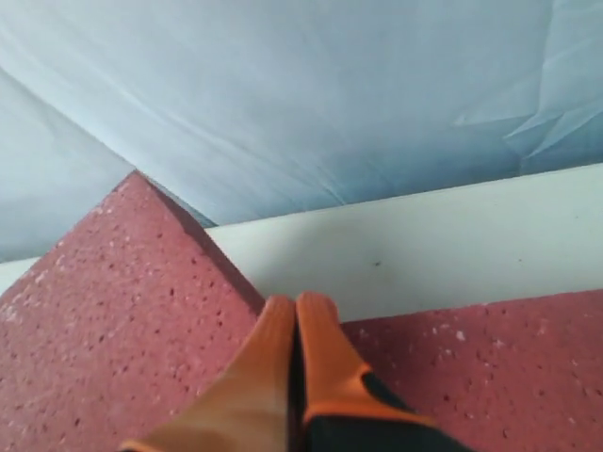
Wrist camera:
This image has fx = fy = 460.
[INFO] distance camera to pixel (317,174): 12.0 in
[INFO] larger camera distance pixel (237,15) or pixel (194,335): pixel (237,15)
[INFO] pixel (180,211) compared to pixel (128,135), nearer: pixel (180,211)
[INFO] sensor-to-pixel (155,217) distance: 7.5 in
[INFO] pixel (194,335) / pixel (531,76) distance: 7.7 in
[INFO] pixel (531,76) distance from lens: 9.0 in
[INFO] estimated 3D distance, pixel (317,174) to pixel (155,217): 5.4 in
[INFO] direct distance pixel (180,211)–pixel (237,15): 3.4 in
